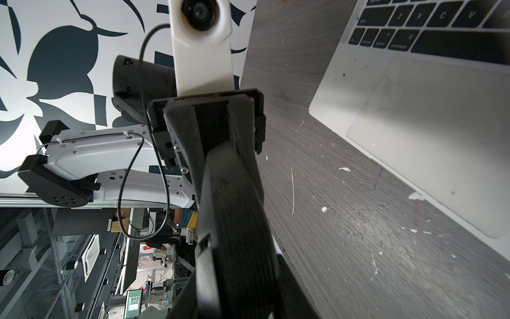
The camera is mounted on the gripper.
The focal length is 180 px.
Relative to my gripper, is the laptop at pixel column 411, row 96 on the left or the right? From what I can see, right.
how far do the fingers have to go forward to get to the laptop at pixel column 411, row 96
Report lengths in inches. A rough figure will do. About 4 in along the axis.
